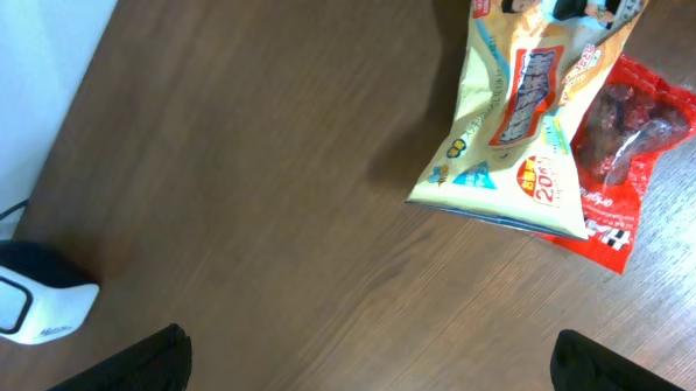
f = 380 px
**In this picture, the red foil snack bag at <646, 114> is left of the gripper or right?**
Right.

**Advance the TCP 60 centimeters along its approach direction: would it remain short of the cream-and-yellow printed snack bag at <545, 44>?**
no

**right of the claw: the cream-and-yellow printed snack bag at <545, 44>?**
yes

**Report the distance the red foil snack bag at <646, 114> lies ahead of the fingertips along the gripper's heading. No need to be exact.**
0.22 meters more.

